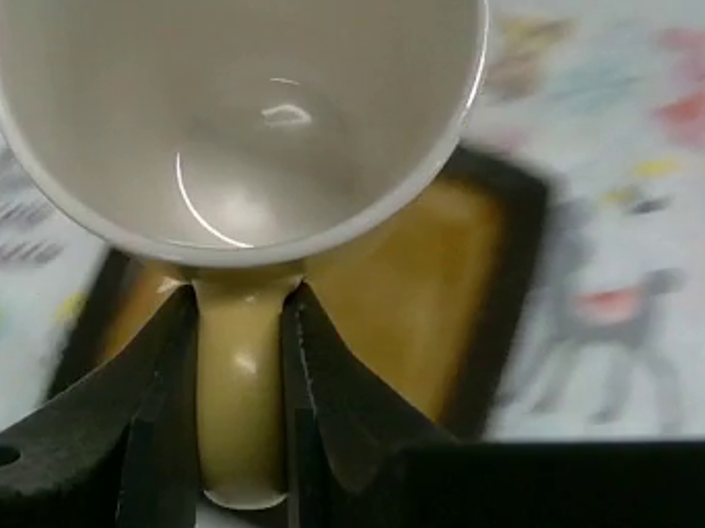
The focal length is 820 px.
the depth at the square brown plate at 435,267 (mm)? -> 389
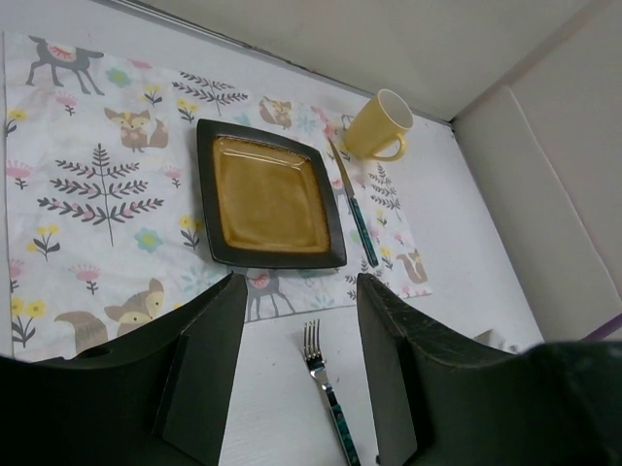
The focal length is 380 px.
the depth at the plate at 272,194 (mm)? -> 508
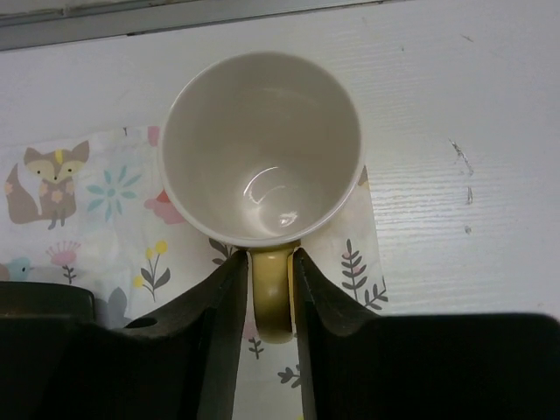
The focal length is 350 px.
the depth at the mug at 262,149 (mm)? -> 186
